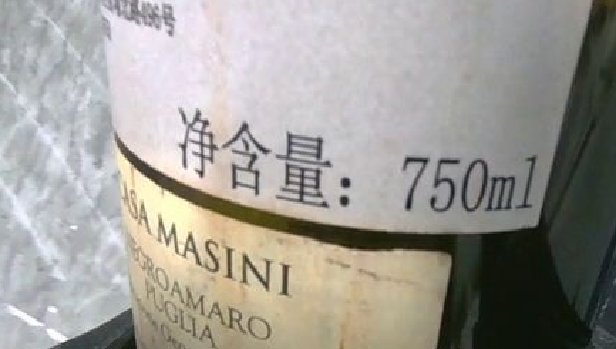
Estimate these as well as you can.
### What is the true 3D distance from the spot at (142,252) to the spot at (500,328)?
Around 4 cm.

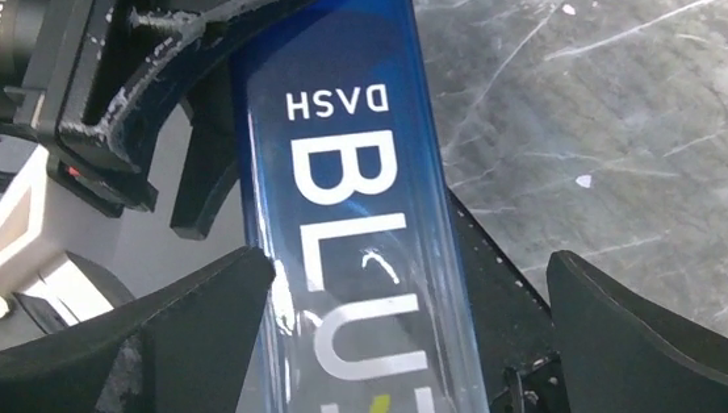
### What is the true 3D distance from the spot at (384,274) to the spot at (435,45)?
Around 25 cm.

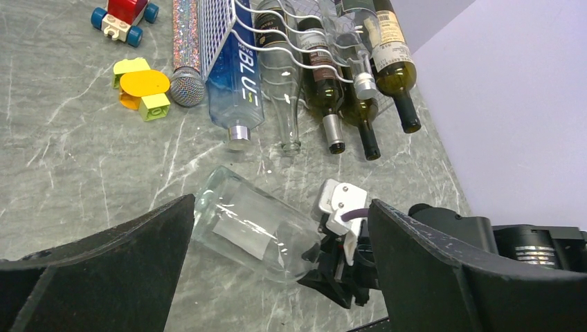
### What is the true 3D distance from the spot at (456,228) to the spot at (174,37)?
Around 47 cm.

